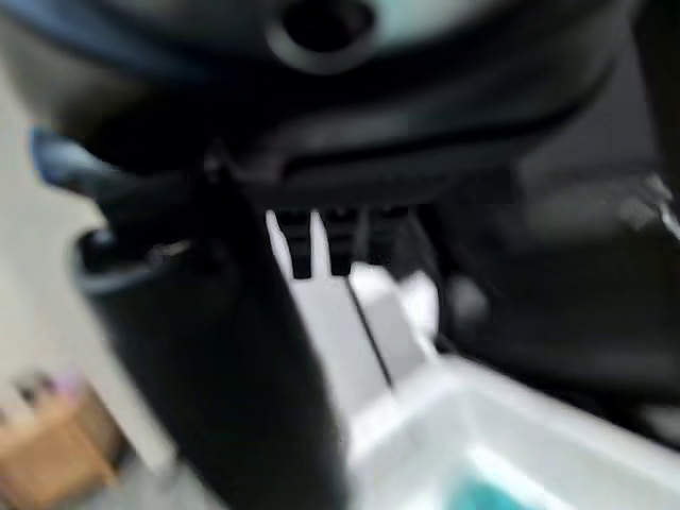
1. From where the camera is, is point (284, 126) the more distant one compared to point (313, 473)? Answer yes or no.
No
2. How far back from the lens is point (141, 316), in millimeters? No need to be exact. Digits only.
60
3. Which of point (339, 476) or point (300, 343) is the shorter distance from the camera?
point (300, 343)
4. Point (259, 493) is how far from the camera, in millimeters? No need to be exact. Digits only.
86
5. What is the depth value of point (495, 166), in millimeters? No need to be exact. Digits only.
60
